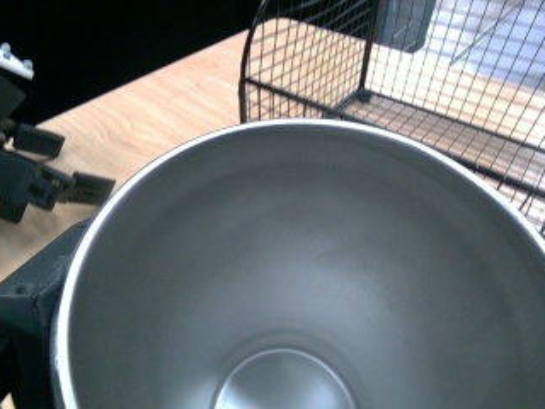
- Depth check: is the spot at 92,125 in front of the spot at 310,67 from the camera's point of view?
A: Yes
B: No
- A
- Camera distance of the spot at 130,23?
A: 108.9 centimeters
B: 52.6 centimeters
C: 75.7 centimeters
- A
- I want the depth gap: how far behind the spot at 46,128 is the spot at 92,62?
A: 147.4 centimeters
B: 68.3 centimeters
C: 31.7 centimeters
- B
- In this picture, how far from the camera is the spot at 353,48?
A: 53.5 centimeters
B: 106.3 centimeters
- A
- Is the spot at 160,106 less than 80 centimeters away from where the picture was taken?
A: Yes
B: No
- A
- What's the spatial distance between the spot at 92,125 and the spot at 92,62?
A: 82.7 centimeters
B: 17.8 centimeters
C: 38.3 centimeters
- A
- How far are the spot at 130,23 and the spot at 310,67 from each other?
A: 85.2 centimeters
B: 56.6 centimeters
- A
